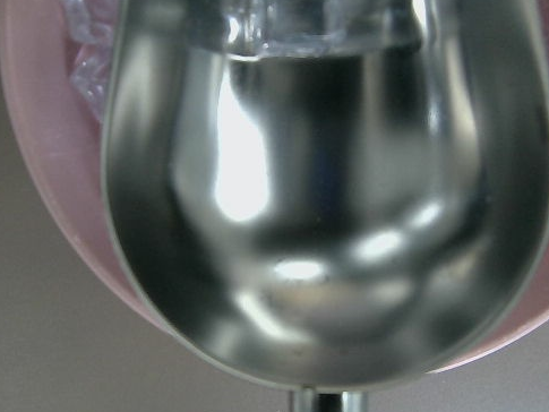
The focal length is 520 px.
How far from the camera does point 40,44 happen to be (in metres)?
0.15

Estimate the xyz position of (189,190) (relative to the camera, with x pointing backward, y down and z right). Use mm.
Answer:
(-131, -4, -21)

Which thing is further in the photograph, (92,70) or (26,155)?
(92,70)

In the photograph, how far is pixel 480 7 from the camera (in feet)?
0.44

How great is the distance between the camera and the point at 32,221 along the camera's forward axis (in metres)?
0.25

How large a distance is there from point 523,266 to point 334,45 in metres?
0.07

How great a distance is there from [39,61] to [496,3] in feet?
0.41

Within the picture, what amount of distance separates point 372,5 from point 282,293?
78 mm

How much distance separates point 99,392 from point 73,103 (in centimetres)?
16.4

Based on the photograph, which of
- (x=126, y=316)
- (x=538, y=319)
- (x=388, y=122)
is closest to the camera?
(x=388, y=122)

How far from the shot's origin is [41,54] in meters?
0.15

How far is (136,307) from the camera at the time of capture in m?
0.16

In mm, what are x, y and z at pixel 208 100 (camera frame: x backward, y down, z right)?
(-138, -28, -17)

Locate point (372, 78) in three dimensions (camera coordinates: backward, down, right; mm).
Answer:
(-140, -34, 26)

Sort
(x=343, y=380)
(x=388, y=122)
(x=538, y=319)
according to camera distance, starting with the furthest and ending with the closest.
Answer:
(x=538, y=319) > (x=388, y=122) > (x=343, y=380)

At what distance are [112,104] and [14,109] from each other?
0.119 feet

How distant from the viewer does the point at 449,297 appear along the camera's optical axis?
0.12m

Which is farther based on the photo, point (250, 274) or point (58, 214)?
point (58, 214)

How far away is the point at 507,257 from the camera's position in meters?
0.12

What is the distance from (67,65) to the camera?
0.17 meters

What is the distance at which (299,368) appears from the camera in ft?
0.36

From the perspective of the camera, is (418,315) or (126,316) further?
(126,316)
